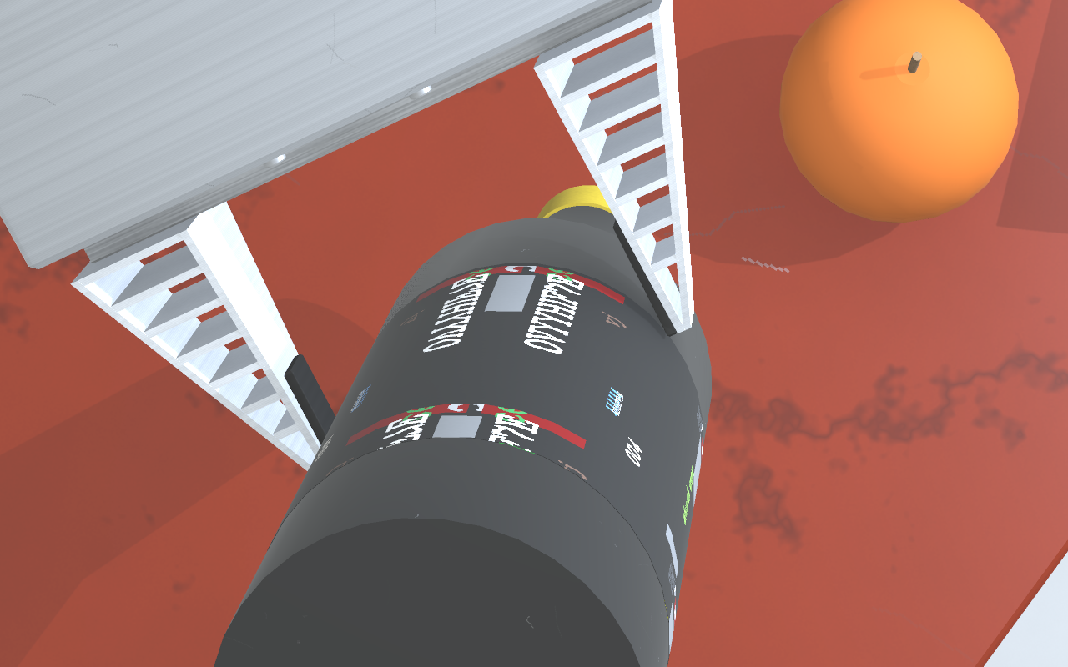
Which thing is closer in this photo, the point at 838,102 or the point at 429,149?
the point at 838,102

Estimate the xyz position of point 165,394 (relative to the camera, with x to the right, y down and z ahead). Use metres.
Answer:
(-0.102, 0.017, 0.858)

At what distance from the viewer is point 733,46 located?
0.89m

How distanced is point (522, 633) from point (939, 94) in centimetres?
34.3

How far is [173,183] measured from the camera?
0.63 m

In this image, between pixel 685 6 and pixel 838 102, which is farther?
pixel 685 6

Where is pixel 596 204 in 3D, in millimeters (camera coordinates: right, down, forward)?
(16, -33, 786)

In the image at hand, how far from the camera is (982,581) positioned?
84.7cm

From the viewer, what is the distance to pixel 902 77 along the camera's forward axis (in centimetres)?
81.9

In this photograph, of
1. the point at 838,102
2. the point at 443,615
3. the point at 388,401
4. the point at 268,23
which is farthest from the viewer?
the point at 838,102

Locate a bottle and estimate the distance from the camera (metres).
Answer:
(497, 470), 0.535 metres

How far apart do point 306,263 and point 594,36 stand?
0.26 m

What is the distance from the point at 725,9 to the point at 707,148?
4.2cm

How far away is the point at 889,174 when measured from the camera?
0.82m

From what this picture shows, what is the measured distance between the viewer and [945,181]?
828 mm

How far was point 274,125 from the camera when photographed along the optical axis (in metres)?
0.63

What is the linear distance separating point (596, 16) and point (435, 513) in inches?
6.03

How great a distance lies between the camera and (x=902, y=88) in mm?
819
